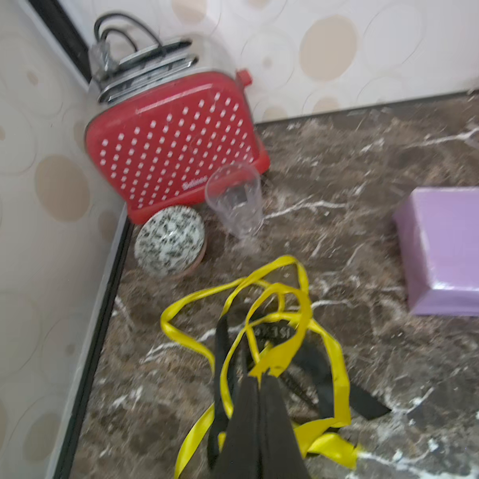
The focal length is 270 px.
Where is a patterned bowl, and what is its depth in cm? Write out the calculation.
Position in the image: (169, 248)
Edges: (134, 244), (204, 238)
Size in the image = sqrt((204 - 134)**2 + (244 - 238)**2) = 70 px
Physical size ~ 11.0 cm
Distance from the camera = focal length * physical size / size in the image = 270 * 11.0 / 70 = 42.4 cm
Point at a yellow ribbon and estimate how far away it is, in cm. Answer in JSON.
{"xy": [323, 444], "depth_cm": 29.3}
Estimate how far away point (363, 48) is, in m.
0.487
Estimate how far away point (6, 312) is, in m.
0.354
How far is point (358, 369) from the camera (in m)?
0.337
